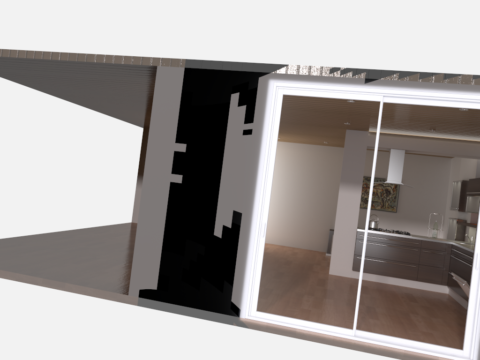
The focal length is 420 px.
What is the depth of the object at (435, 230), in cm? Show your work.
Edges: (436, 220), (434, 238)
Real span ≈ 31.7 cm
Apparent span = √((436 − 434)² + (238 − 220)²) = 18 px
Depth = focal length × real span / apparent span = 420 × 31.7 / 18 = 739.7 cm
